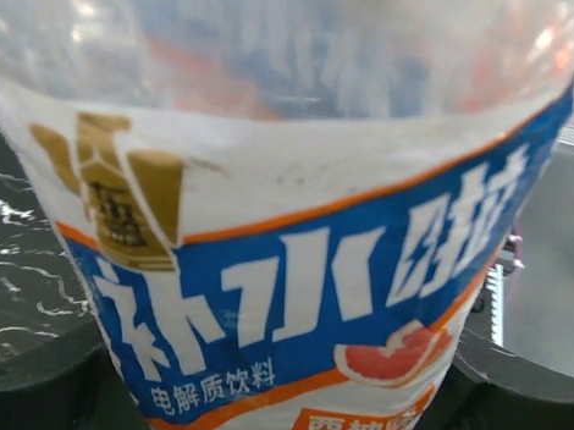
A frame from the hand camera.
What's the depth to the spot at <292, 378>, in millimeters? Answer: Somewhere near 69 millimeters.
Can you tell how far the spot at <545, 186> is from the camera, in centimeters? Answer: Close to 70.7 centimeters.
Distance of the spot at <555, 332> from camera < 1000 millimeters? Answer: Yes.
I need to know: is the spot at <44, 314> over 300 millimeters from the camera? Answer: Yes.
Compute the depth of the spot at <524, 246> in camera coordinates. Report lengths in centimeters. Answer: 63.5 centimeters.
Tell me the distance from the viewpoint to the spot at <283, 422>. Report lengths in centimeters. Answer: The depth is 7.6 centimeters.
